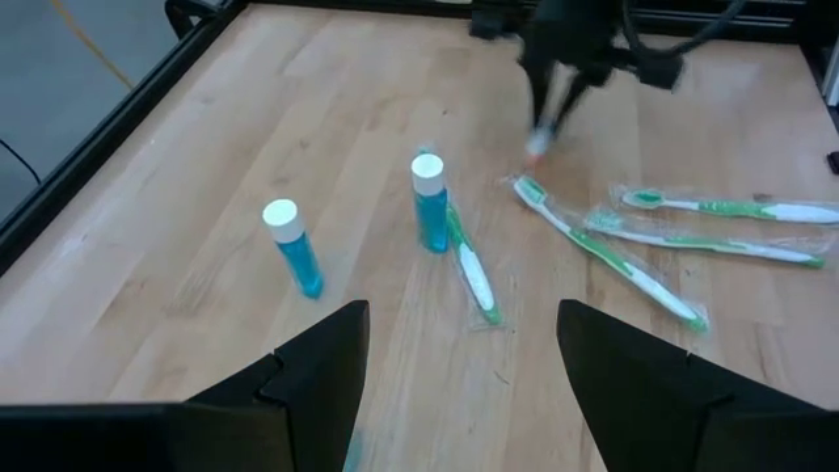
> Determine the axial distance between the fingertips and the blue-capped tubes at (429, 202). Give it in cm.
20.2 cm.
> Could you work out how far sideways the hand needs to shift to line up with the blue-capped tubes at (429, 202)? Give it in cm.
0.6 cm to the left.
